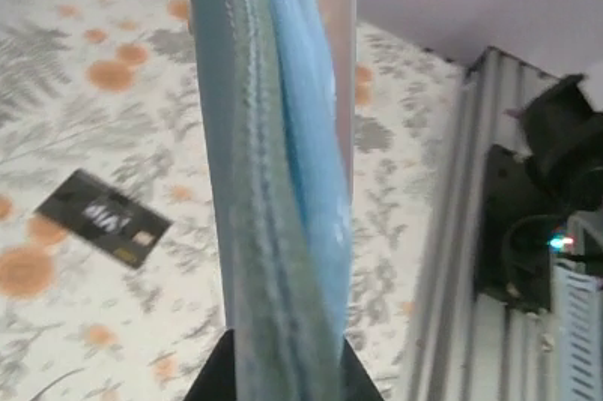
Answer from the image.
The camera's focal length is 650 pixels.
The real-world length of the black card at (86, 208) comes to approximately 8.3 cm.
